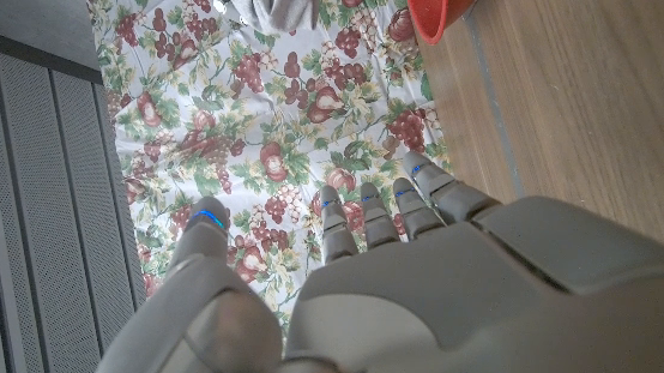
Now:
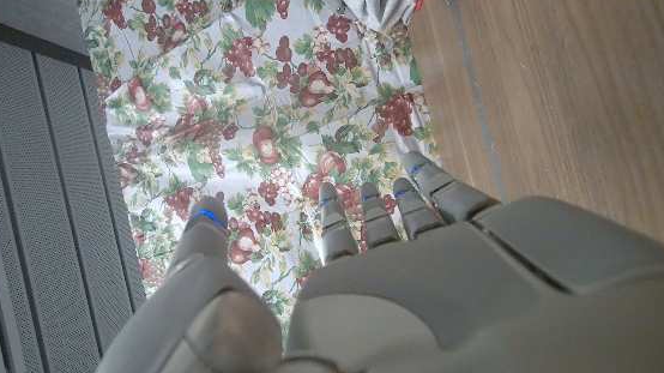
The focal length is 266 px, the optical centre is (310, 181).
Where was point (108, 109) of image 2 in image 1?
[117, 125]
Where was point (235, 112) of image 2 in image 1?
[243, 127]
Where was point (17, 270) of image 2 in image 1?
[25, 284]
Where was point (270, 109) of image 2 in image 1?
[277, 125]
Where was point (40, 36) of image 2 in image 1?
[57, 54]
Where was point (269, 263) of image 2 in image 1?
[275, 283]
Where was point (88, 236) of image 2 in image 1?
[96, 250]
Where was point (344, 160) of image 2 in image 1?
[353, 177]
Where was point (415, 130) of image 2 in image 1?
[427, 146]
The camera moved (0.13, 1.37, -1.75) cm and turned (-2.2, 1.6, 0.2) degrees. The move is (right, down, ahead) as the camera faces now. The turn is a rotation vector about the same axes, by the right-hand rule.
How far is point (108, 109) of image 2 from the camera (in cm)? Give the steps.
Same point in image 1: (117, 125)
Lens distortion: small
Corrected for the turn = (117, 125) rotated by (2.2, -1.6, -0.2) degrees = (103, 114)
Shift in x = 103 − 108 = -5 px, too small to triangulate
Estimated depth ≈ 77.3 cm
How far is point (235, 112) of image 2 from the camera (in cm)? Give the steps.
Same point in image 1: (243, 127)
Lens distortion: small
Corrected for the turn = (243, 127) rotated by (2.2, -1.6, -0.2) degrees = (234, 116)
Shift in y = 116 − 112 = 4 px, too small to triangulate
Estimated depth ≈ 70.5 cm
